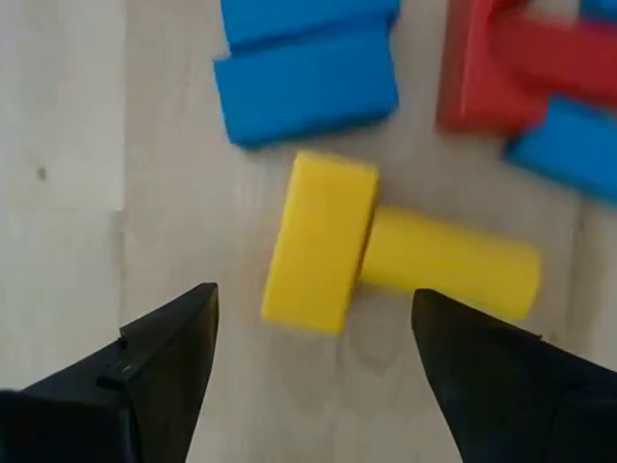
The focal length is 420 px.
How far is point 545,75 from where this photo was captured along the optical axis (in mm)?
155

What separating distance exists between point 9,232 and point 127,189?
5.7 centimetres

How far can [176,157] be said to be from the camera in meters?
0.171

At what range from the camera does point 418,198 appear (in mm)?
172

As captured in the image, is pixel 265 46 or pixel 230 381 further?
pixel 230 381

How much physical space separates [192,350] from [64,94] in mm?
143

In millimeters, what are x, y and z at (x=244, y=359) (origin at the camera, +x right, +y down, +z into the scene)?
(-27, 55, 177)

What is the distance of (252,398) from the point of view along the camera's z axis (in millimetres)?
178

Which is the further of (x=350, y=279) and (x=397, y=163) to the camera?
(x=397, y=163)

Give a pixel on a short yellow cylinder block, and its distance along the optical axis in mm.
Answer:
(451,264), 148 mm

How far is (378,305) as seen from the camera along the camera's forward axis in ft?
0.575

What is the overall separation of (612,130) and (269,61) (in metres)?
0.125

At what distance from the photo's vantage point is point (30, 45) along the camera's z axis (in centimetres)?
16.7

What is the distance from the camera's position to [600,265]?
174 mm

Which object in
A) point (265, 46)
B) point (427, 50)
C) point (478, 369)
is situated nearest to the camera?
point (478, 369)

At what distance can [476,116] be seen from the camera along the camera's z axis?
0.477ft

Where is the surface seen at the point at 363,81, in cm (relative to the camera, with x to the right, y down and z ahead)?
(1.8, -5.1, 14.2)

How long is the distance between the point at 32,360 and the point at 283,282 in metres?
0.124

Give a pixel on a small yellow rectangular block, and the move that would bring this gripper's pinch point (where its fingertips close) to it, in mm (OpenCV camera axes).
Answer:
[318,241], offset (-1, -17, 35)
